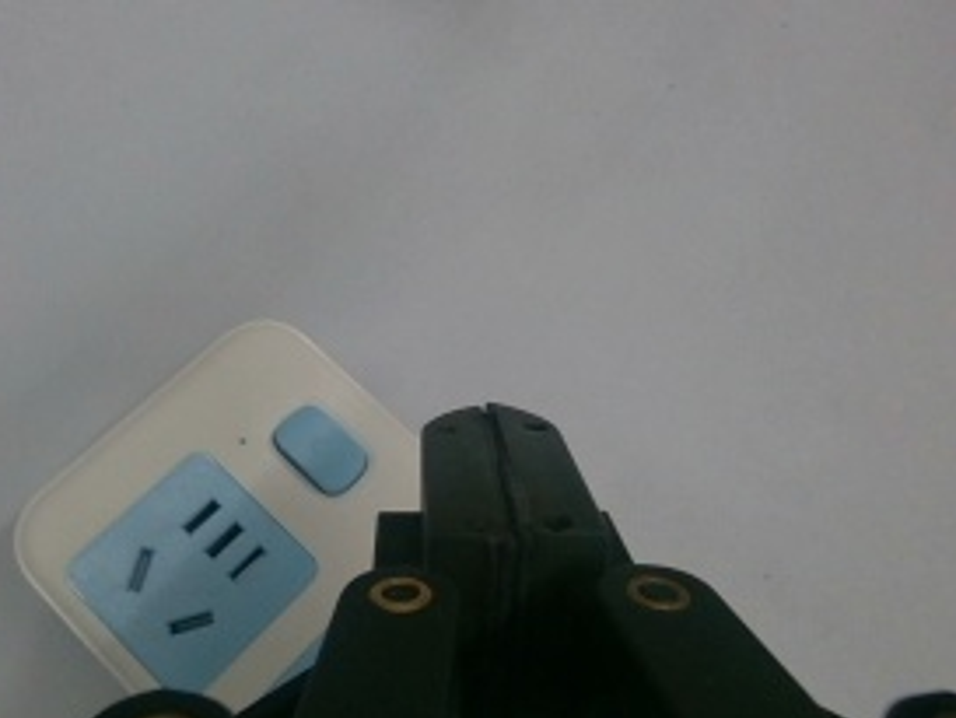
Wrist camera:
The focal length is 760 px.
Input: Which side of the blue socket would you tap to send it away from the middle of the picture, right or left?
Output: Right.
Input: In image coordinates where y increases downward, which object has the bigger y value: the blue switch button near x=320, y=453 or the blue socket?
Output: The blue socket.
Input: Which direction, right or left, would a camera pan that heads toward the blue socket?
Output: Left.
